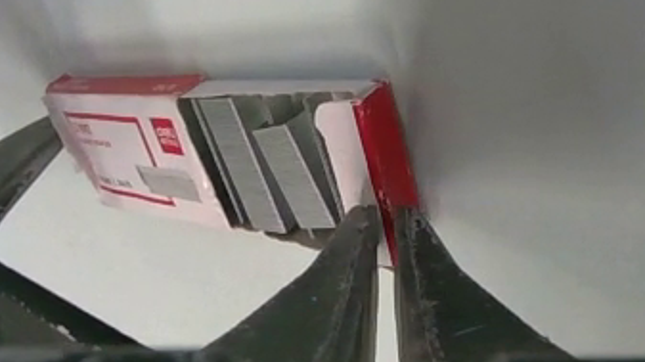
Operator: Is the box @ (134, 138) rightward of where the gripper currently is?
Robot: No
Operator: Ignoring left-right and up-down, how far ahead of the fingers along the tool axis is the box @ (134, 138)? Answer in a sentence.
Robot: The approach-axis offset between the TCP and the box @ (134, 138) is 4.0cm.
